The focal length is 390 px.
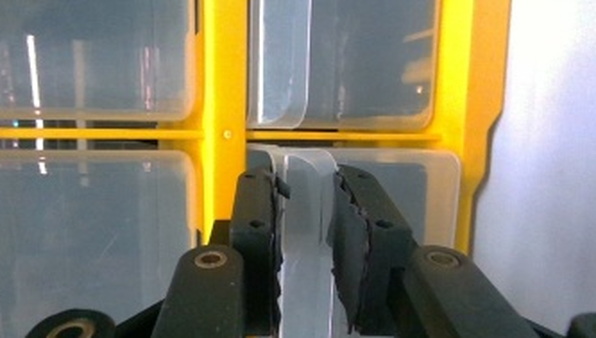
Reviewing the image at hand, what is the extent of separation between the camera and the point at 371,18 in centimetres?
13.6

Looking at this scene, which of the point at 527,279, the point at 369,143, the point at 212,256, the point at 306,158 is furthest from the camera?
the point at 527,279

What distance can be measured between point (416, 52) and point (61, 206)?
0.129 meters

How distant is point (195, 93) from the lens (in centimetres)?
10.6

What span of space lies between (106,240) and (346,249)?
6.3cm

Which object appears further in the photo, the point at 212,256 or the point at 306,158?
the point at 306,158

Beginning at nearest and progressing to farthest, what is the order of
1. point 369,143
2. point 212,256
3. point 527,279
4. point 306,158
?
point 212,256 < point 306,158 < point 369,143 < point 527,279

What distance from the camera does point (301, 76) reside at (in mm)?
111

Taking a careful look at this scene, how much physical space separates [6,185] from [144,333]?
0.180 ft

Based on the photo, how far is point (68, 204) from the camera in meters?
0.094

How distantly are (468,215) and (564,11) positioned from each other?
0.258 feet

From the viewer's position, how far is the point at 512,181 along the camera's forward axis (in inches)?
6.27

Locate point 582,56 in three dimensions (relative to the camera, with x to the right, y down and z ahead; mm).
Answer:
(95, -37, 139)

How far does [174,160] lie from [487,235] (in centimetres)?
13.3

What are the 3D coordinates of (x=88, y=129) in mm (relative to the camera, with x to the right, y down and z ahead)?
(-52, -10, 93)

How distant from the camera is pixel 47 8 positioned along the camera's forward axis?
87mm

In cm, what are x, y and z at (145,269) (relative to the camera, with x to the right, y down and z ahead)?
(-4.3, 2.8, 10.6)

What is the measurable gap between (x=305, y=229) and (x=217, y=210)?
0.089ft

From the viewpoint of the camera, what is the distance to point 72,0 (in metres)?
0.090

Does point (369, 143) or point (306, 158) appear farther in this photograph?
point (369, 143)

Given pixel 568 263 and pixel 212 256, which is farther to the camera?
pixel 568 263

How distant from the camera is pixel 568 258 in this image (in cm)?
14.3

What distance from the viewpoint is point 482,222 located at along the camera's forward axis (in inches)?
6.69
